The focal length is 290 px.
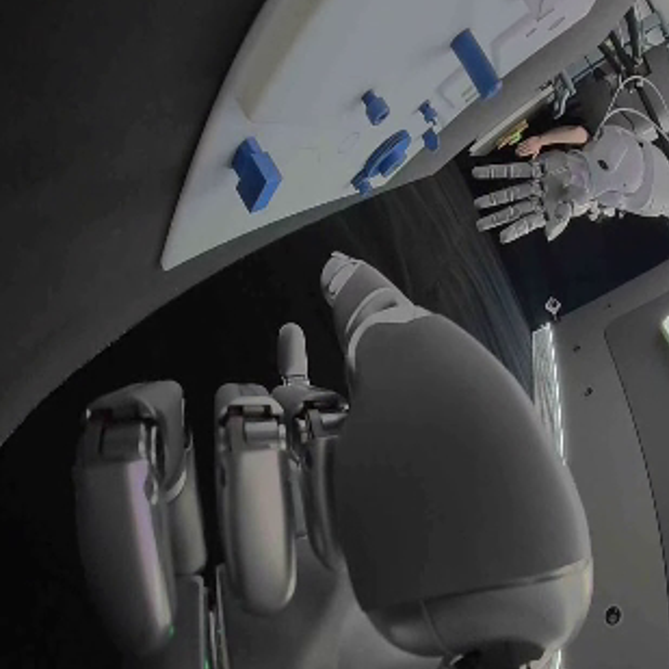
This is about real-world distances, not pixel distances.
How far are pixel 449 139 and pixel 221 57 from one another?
1.843 ft

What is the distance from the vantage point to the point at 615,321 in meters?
1.751

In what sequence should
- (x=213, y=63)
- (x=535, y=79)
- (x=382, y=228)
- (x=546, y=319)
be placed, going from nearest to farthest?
(x=213, y=63)
(x=535, y=79)
(x=382, y=228)
(x=546, y=319)

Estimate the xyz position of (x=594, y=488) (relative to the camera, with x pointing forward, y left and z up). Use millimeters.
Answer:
(1152, -1472, -694)

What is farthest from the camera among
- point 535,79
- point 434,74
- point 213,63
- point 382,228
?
point 382,228

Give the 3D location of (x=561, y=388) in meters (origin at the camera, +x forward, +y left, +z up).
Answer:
(1.851, -1.788, -0.326)

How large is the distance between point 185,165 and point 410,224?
138.2 centimetres

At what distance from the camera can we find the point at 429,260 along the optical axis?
4.726ft

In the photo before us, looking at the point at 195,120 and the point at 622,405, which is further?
the point at 622,405

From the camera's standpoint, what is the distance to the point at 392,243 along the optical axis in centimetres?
120.0

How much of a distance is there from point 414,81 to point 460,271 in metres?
1.745

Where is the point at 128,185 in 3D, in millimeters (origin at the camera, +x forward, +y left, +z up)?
(104, 89, 52)

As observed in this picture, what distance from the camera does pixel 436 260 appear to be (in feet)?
4.939

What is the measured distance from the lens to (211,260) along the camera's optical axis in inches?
9.36

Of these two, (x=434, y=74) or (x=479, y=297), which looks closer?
(x=434, y=74)

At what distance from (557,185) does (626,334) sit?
2301 mm

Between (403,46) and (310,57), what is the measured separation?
2.69 inches

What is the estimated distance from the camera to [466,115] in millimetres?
428

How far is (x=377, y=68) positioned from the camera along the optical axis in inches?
5.19

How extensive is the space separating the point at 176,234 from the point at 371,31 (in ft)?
0.436

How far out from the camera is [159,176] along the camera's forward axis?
11.6cm

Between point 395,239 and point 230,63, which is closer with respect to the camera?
point 230,63

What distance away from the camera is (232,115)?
0.370 ft
